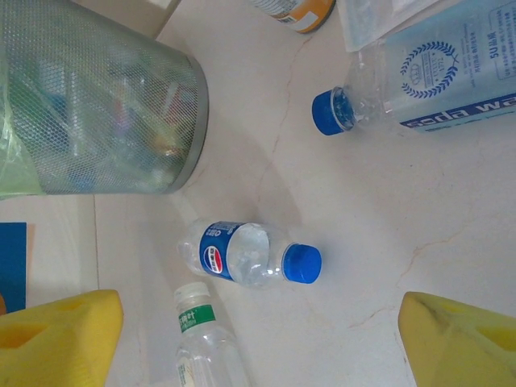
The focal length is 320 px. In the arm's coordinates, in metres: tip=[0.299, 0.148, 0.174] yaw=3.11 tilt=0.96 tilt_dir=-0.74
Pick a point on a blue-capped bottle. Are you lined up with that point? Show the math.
Blue-capped bottle: at (441, 72)
Going straight down, the gripper lands at: (444, 263)
Offset right in the picture: about 0.021 m
Offset up in the picture: about 0.102 m
Picture right, in the arm's axes = (cos(yaw), sin(yaw)) = (cos(3.11), sin(3.11)) = (-1.000, 0.032)
Picture up, in the arm's axes = (-sin(yaw), cos(yaw)) = (-0.032, -1.000)
Move = offset right * picture right + offset up * picture up = 0.021 * (-1.000, 0.032) + 0.102 * (-0.032, -1.000) = (-0.024, -0.101) m
Target = tip + move = (0.299, 0.148) + (-0.024, -0.101) = (0.275, 0.047) m
Distance to move = sqrt((-0.024)^2 + (-0.101)^2) = 0.104 m
Lined up (within 0.02 m)? 0.104 >= 0.02, so no
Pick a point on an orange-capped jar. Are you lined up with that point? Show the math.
Orange-capped jar: at (301, 15)
Going straight down, the gripper lands at: (444, 263)
Offset right in the picture: about -0.090 m
Offset up in the picture: about 0.202 m
Picture right, in the arm's axes = (cos(yaw), sin(yaw)) = (cos(3.11), sin(3.11)) = (-1.000, 0.032)
Picture up, in the arm's axes = (-sin(yaw), cos(yaw)) = (-0.032, -1.000)
Move = offset right * picture right + offset up * picture up = -0.090 * (-1.000, 0.032) + 0.202 * (-0.032, -1.000) = (0.084, -0.205) m
Target = tip + move = (0.299, 0.148) + (0.084, -0.205) = (0.383, -0.057) m
Distance to move = sqrt(0.084^2 + (-0.205)^2) = 0.222 m
Lined up (within 0.02 m)? 0.222 >= 0.02, so no
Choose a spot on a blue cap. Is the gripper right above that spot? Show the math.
Blue cap: at (301, 260)
Going straight down, the gripper lands at: (444, 263)
Offset right in the picture: about -0.088 m
Offset up in the picture: about -0.002 m
Picture right, in the arm's axes = (cos(yaw), sin(yaw)) = (cos(3.11), sin(3.11)) = (-1.000, 0.032)
Picture up, in the arm's axes = (-sin(yaw), cos(yaw)) = (-0.032, -1.000)
Move = offset right * picture right + offset up * picture up = -0.088 * (-1.000, 0.032) + (-0.002) * (-0.032, -1.000) = (0.088, -0.001) m
Target = tip + move = (0.299, 0.148) + (0.088, -0.001) = (0.387, 0.147) m
Distance to move = sqrt(0.088^2 + (-0.001)^2) = 0.088 m
Lined up (within 0.02 m)? 0.088 >= 0.02, so no
